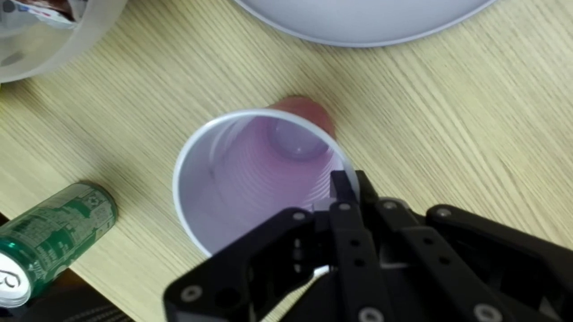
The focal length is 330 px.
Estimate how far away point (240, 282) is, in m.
0.09
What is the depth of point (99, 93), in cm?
28.0
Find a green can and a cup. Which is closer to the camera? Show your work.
Green can: pixel (62, 233), depth ≈ 25.7 cm
Cup: pixel (250, 179), depth ≈ 21.8 cm
Depths: 21.8 < 25.7
Closer: cup
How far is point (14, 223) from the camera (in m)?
0.24
